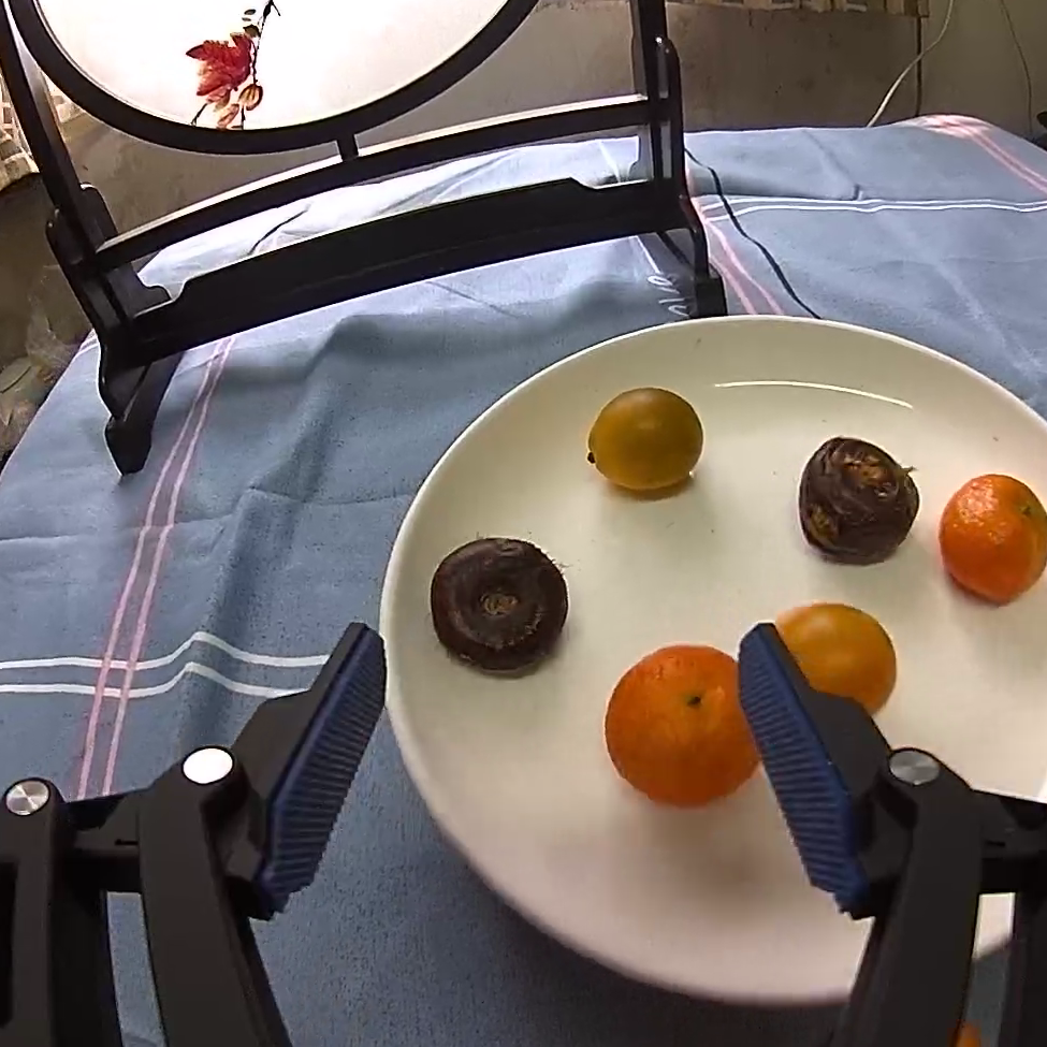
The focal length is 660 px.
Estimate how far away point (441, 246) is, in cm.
35.1
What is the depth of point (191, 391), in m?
0.36
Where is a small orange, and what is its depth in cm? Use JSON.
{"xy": [679, 741], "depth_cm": 14.9}
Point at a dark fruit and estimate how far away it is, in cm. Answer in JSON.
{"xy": [500, 596], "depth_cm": 19.6}
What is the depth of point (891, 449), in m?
0.25
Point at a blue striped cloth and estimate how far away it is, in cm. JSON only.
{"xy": [106, 625], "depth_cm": 23.6}
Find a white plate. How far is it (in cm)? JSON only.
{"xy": [1031, 693], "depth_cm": 16.4}
